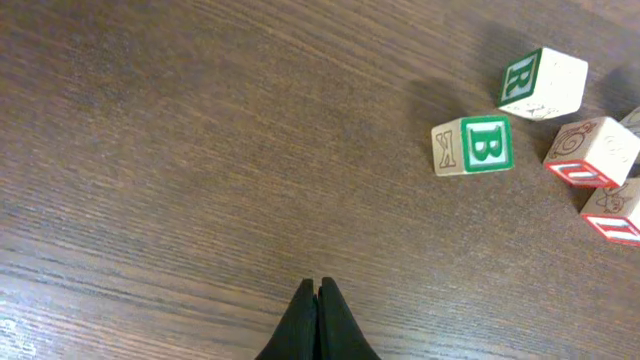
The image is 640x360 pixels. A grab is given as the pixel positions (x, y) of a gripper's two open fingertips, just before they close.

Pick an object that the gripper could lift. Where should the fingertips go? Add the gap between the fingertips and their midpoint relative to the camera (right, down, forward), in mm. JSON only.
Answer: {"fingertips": [[448, 102], [472, 196]], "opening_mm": 58, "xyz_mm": [85, -19, 196]}

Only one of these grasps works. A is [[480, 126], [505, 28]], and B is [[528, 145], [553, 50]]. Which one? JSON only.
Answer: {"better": "B", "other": "blocked"}

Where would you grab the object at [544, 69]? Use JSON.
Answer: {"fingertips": [[518, 48], [529, 135]]}

